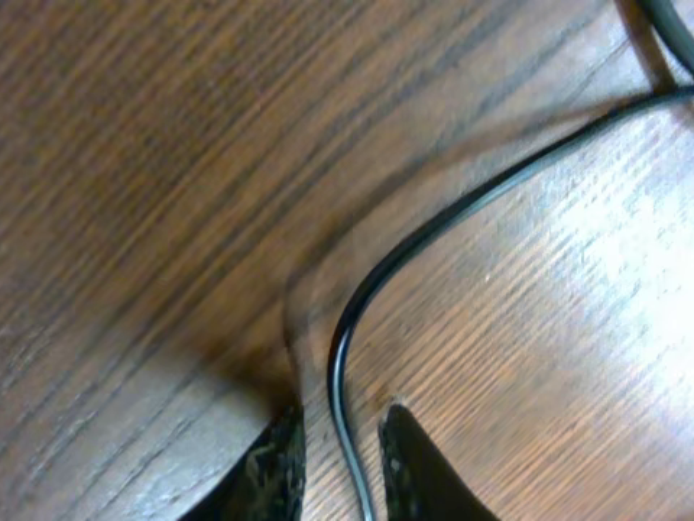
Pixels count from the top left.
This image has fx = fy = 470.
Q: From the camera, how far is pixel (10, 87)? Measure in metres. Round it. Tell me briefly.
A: The depth is 0.07 meters.
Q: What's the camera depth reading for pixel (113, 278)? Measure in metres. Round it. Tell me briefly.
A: Close to 0.08 meters.
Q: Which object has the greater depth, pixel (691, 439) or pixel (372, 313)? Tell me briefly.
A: The more distant is pixel (691, 439).
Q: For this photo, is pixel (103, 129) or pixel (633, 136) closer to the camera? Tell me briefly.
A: Should be pixel (103, 129).
